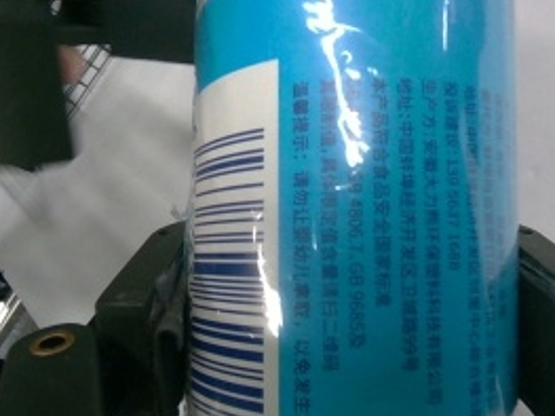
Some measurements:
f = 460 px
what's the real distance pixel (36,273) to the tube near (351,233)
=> around 256mm
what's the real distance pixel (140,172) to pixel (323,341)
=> around 209mm
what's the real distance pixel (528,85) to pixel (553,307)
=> around 130mm
